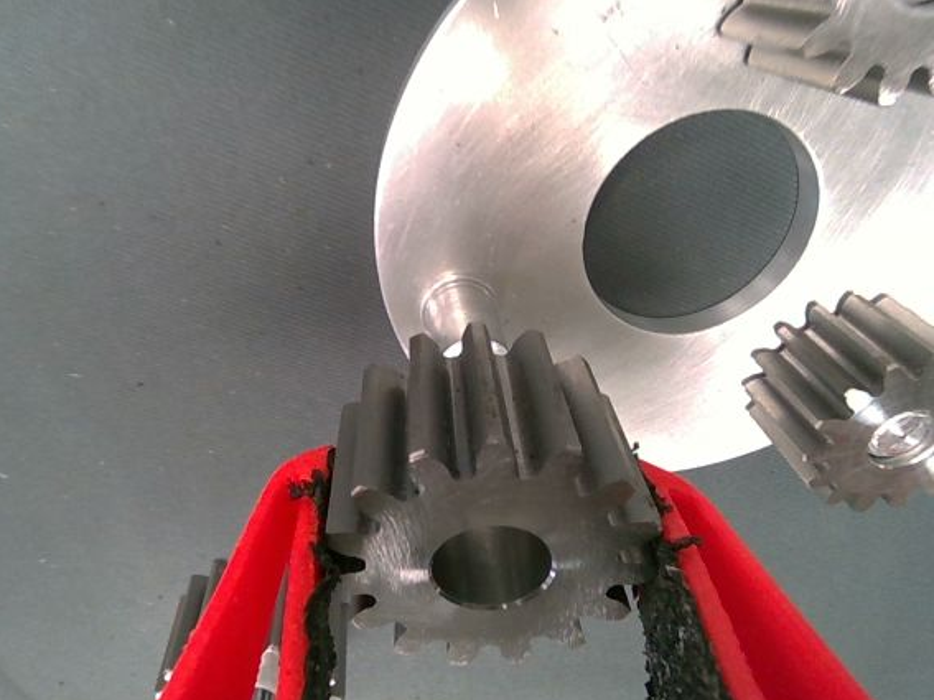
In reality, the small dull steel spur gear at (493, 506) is 3.7 cm wide.
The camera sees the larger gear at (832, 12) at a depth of 9.1 cm.
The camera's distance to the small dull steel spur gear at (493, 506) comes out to 7.3 cm.
